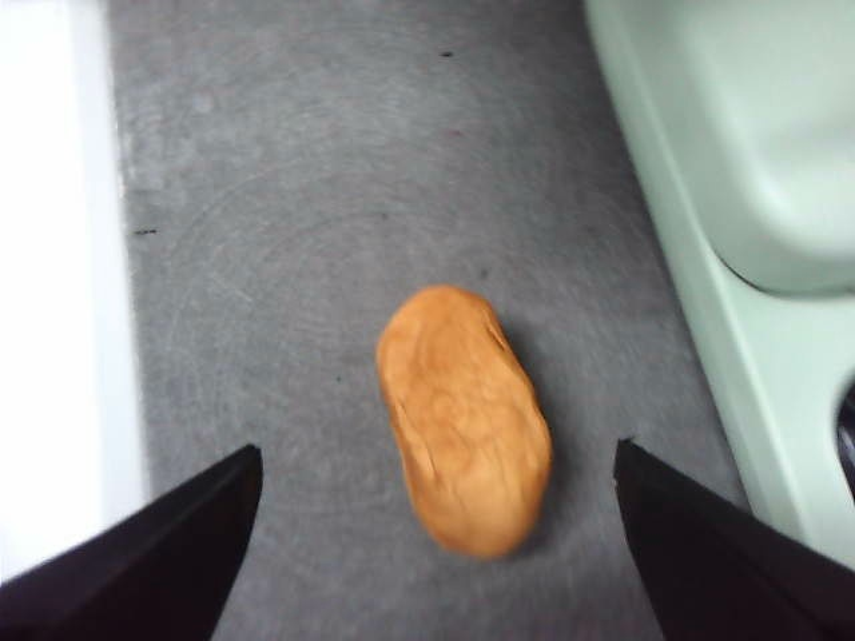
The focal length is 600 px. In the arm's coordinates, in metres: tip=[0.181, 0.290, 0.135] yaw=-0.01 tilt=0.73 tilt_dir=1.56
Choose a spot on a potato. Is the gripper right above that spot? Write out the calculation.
Potato: pixel (470, 430)
Spot straight below the gripper: (437, 491)
Offset right in the picture ~ 0.010 m
Offset up in the picture ~ 0.018 m
Picture right, in the arm's axes = (cos(yaw), sin(yaw)) = (cos(-0.01), sin(-0.01)) = (1.000, -0.010)
Picture up, in the arm's axes = (-sin(yaw), cos(yaw)) = (0.010, 1.000)
Move = offset right * picture right + offset up * picture up = 0.010 * (1.000, -0.010) + 0.018 * (0.010, 1.000) = (0.010, 0.018) m
Goal = tip + move = (0.181, 0.290) + (0.010, 0.018) = (0.191, 0.308) m
Distance to move = sqrt(0.010**2 + 0.018**2) = 0.021 m
Lined up (within 0.02 m)? 0.021 >= 0.02, so no
